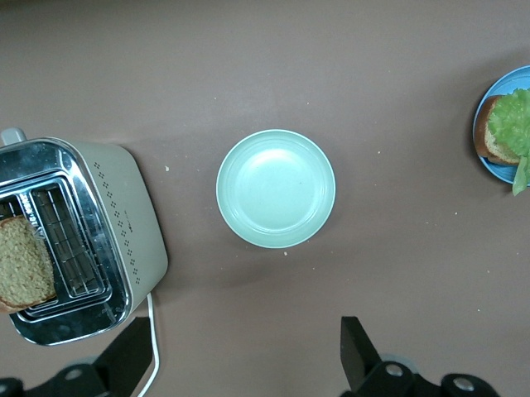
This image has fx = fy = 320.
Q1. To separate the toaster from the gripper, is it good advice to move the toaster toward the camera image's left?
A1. yes

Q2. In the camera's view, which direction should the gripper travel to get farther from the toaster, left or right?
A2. right

